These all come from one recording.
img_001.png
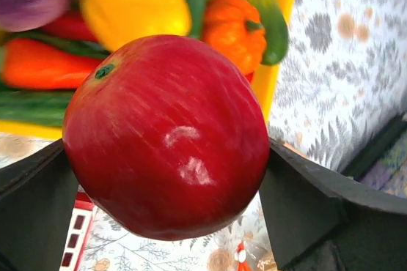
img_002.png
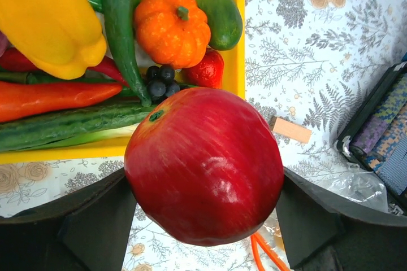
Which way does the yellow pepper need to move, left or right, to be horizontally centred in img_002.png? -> right
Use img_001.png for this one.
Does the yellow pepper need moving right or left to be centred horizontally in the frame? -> right
